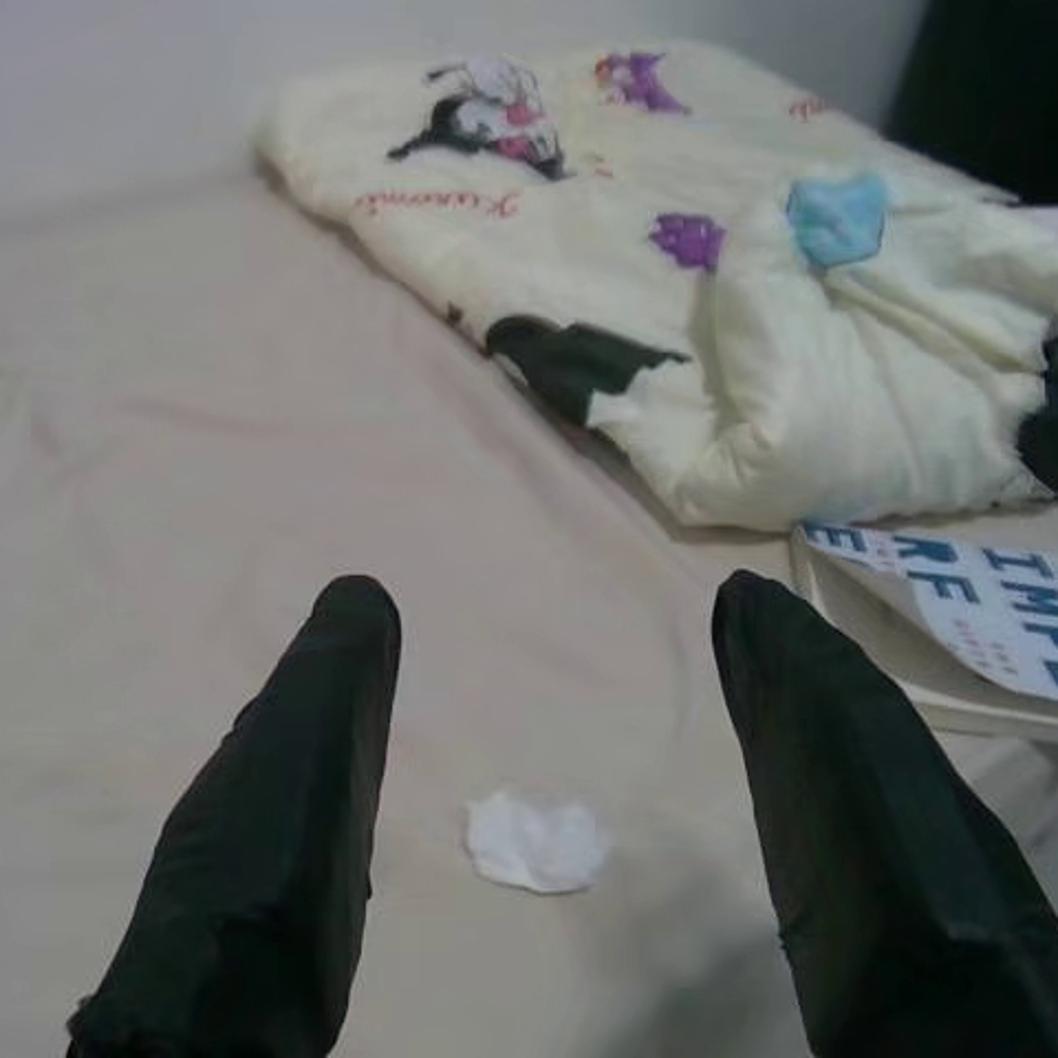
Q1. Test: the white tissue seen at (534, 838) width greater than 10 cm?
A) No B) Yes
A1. A) No

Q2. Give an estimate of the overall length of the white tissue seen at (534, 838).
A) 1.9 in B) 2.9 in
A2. B) 2.9 in

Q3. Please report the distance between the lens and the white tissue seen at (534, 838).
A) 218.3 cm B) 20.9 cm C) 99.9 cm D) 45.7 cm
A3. D) 45.7 cm

